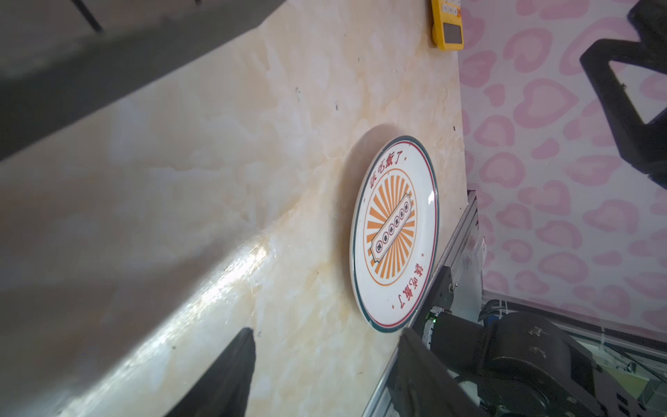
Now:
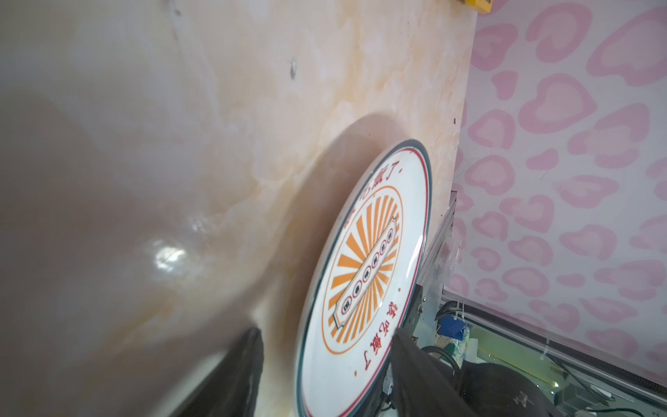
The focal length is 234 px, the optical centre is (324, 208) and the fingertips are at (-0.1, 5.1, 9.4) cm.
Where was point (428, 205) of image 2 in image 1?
[434, 185]
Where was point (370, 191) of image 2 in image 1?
[384, 169]
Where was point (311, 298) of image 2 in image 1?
[353, 226]
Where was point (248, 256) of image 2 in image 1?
[323, 194]
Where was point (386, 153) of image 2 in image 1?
[389, 142]
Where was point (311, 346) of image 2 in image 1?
[359, 264]
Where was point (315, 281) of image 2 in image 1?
[355, 215]
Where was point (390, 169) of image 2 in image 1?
[397, 156]
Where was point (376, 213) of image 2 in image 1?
[392, 186]
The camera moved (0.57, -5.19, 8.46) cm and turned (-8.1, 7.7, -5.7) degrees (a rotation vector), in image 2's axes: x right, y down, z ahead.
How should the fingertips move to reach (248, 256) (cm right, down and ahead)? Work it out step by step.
In image 1: (323, 194)
Lens distortion: small
Corrected for the turn = (323, 194) rotated by (8.1, -7.7, 5.7) degrees = (294, 158)
Parallax in y = 158 - 256 = -98 px
Pixels from centre = 158 - 208 = -50 px
Depth = (focal length * move down - pixels from centre * move ahead) / parallax = (234 * (-5.19) - (-50) * 8.46) / (-98) = (-1214.46 - (-423)) / (-98) = -791.46 / (-98) = 8.1 cm
Right of the camera = (x - centre x) * depth / focal length = (248 - 324) * 8.1 / 234 = -2.6 cm
Down from the camera = (y - centre y) * depth / focal length = (256 - 208) * 8.1 / 234 = 1.7 cm
Offset = (right, down, depth) - fingertips = (-2.6, 1.7, 8.1) - (-0.1, 5.1, 9.4) = (-2.5, -3.4, -1.3) cm
Is that point where the fingertips would close? no
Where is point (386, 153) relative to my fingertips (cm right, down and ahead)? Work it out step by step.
In image 1: (389, 142)
Lens distortion: small, but non-square pixels can throw off triangulation
Depth by eye: about 11.2 cm
Right of the camera = (x - centre x) * depth / focal length = (386 - 324) * 11.2 / 234 = 3.0 cm
Down from the camera = (y - centre y) * depth / focal length = (153 - 208) * 11.2 / 234 = -2.6 cm
Offset = (right, down, depth) - fingertips = (3.0, -2.6, 11.2) - (-0.1, 5.1, 9.4) = (3.1, -7.7, 1.8) cm
Is that point where the fingertips would close? no
